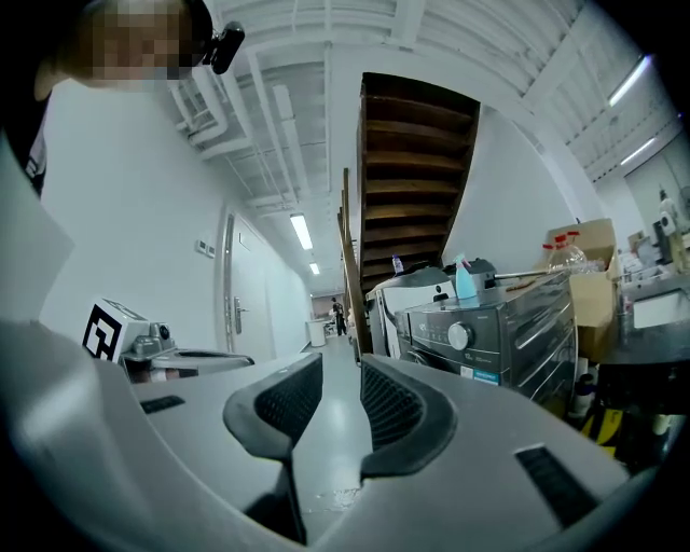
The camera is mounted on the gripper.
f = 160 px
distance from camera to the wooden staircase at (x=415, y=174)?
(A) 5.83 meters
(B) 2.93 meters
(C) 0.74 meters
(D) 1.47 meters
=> D
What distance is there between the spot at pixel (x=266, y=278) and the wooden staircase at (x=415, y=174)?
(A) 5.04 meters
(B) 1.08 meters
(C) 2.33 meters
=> C
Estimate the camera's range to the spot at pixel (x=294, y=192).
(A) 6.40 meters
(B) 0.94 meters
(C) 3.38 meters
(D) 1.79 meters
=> D
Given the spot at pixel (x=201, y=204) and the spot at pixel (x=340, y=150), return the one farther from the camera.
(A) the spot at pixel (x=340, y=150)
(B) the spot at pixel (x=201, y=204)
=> A
